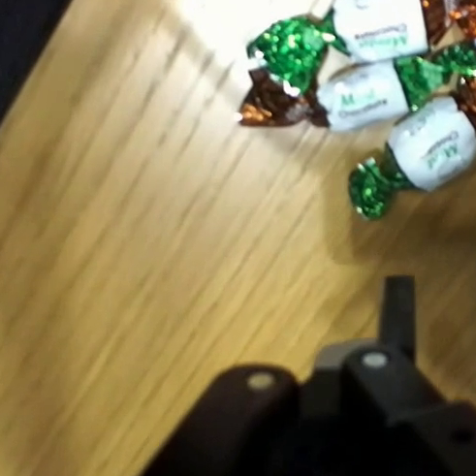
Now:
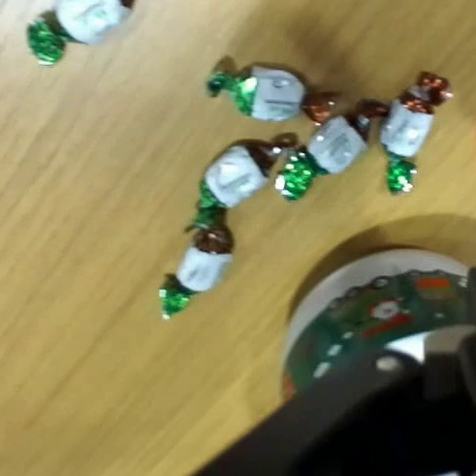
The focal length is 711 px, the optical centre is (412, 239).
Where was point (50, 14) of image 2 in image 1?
[385, 153]
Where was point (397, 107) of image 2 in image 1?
out of view
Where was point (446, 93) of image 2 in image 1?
out of view
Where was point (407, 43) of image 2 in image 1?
out of view
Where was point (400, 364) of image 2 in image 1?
on the gripper
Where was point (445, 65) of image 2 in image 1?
out of view
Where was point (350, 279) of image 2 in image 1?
out of view
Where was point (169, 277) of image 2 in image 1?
out of view
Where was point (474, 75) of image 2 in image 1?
out of view
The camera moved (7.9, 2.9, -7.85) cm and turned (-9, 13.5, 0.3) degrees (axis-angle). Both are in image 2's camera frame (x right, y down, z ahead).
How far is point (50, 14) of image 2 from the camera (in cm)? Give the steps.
In image 1: (385, 153)
Lens distortion: small
Corrected for the turn = (385, 153) rotated by (9, -13.5, -0.3) degrees = (208, 31)
Disparity in x = 208 - 50 = 158 px
Pixels from centre = 208 - 412 = -204 px
Depth = (focal length * move right - pixels from centre * move ahead) / disparity = (711 * 7.9 - (-204) * (-7.85)) / 158 = (5616.9 - 1601.4) / 158 = 4015.5 / 158 = 25.4 cm
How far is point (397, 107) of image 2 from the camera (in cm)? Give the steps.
In image 1: out of view, so can't triangulate
Depth by eye: about 30.9 cm
